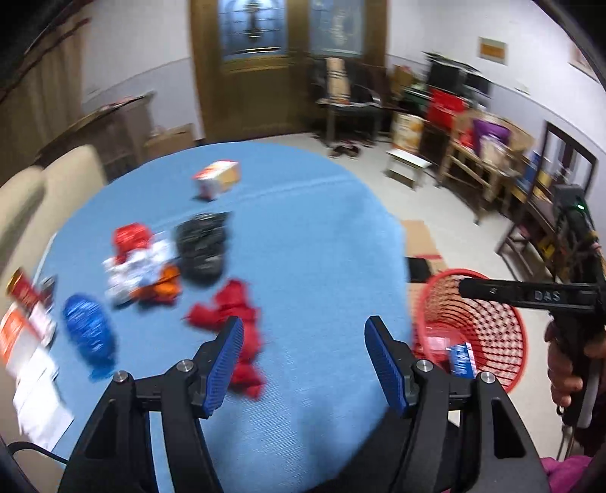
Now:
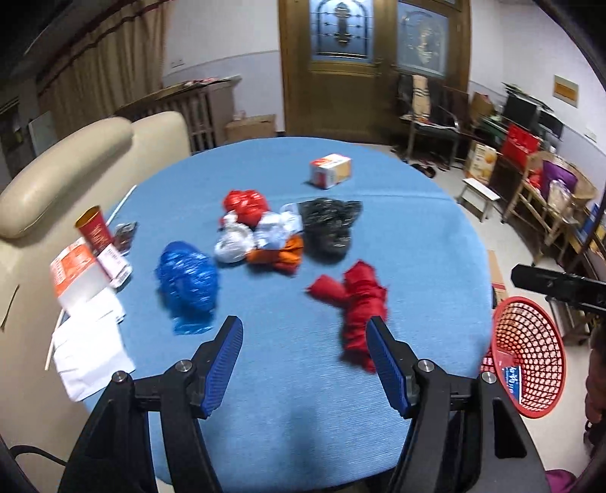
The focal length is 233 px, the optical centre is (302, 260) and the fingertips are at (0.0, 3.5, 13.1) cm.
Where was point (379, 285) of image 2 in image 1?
[247, 305]
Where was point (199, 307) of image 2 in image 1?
[98, 355]
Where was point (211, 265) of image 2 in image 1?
[102, 311]
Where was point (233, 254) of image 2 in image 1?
[120, 296]
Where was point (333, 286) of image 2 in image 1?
[206, 312]
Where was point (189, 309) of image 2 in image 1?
[93, 357]
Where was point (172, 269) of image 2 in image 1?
[69, 324]
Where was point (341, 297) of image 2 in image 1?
[213, 322]
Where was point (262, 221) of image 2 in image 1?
[133, 259]
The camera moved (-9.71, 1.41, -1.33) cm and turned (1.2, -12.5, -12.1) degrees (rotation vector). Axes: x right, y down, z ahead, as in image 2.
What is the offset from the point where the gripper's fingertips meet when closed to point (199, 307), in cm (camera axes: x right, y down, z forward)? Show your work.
Same point in image 1: (98, 355)
Lens distortion: too large to triangulate
Depth ≈ 22.9 cm
Right of the camera ≈ -11.1 cm
Down from the camera ≈ 5.0 cm
Offset = (right, down, depth) − fingertips = (-11.1, 5.0, 22.9) − (0.0, 3.5, 13.1) = (-11.1, 1.5, 9.8) cm
Between the fingers? no
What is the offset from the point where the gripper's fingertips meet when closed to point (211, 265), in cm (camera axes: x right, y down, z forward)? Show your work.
Same point in image 1: (102, 311)
Lens distortion: too large to triangulate
Depth ≈ 25.1 cm
Right of the camera ≈ -10.4 cm
Down from the camera ≈ 0.5 cm
Offset = (right, down, depth) − fingertips = (-10.4, 0.5, 25.1) − (0.0, 3.5, 13.1) = (-10.4, -3.0, 12.0) cm
Between the fingers? no
